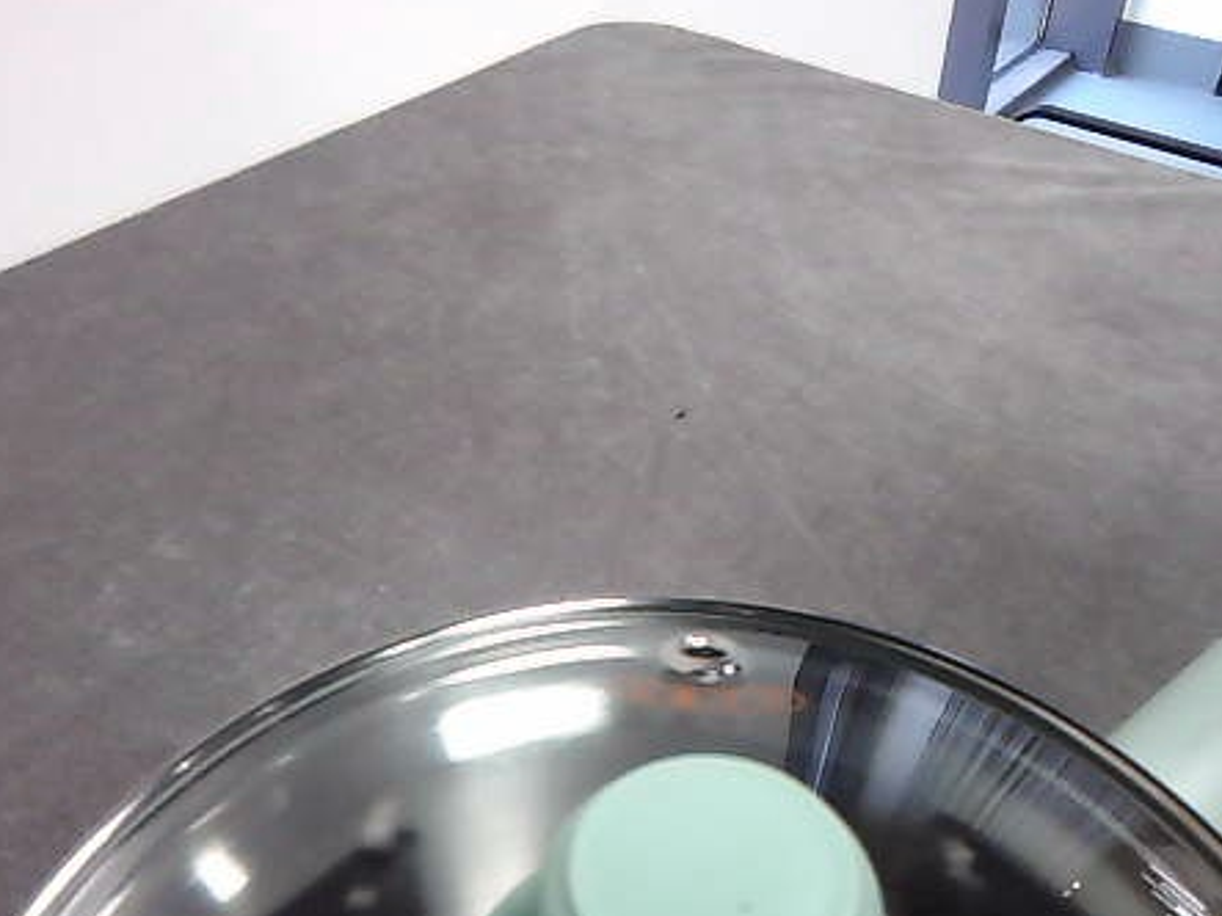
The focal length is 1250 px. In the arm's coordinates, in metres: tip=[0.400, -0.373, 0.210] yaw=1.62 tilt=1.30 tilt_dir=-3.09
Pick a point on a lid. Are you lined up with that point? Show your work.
Lid: at (462, 738)
Going straight down, the gripper lands at: (679, 862)
Error right in the image ≈ -0.031 m
Error up in the image ≈ 0.046 m
Image right, in the arm's axes = (cos(yaw), sin(yaw)) = (cos(1.62), sin(1.62)) = (-0.049, 0.999)
Image up, in the arm's axes = (-sin(yaw), cos(yaw)) = (-0.999, -0.049)
Move = error right · image right + error up · image up = -0.031 · (-0.049, 0.999) + 0.046 · (-0.999, -0.049) = (-0.044, -0.033) m
New position = tip + move = (0.400, -0.373) + (-0.044, -0.033) = (0.356, -0.406) m
Distance to move = √((-0.044)² + (-0.033)²) = 0.055 m
Lined up (within 0.02 m)? 0.055 ≥ 0.02, so no
